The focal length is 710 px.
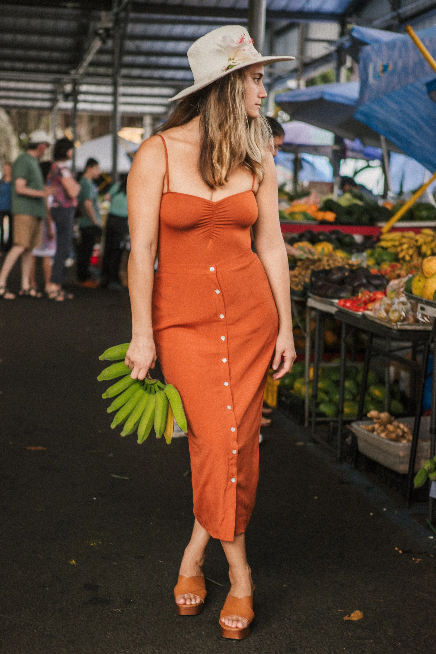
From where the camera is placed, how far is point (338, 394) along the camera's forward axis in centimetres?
470

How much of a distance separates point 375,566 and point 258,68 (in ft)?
6.61

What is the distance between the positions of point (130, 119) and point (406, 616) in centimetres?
3794

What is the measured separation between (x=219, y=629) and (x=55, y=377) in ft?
12.1

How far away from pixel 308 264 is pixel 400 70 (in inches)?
56.4

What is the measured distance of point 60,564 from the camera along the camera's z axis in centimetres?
286

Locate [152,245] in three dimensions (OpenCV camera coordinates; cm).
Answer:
(-21, -26, 227)

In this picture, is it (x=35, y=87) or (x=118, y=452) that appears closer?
(x=118, y=452)

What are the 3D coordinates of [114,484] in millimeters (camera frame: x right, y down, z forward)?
(-547, 826, 3715)

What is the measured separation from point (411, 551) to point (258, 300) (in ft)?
4.77

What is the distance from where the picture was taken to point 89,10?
13.8 m

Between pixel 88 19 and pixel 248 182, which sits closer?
pixel 248 182

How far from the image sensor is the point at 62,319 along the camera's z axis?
8.52 m

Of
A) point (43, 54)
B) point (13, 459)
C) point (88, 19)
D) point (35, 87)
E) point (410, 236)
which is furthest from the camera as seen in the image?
point (35, 87)

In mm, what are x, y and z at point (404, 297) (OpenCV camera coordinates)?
(938, -150, 3551)

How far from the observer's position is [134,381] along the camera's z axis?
2.38m

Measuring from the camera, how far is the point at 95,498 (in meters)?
3.52

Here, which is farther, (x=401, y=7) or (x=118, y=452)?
(x=401, y=7)

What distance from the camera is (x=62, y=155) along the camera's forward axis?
29.7 feet

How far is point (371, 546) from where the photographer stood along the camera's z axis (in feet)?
10.2

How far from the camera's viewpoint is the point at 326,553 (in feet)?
9.95

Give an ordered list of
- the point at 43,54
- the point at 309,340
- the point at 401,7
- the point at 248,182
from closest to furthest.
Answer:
the point at 248,182 < the point at 309,340 < the point at 401,7 < the point at 43,54

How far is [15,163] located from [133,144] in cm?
1387
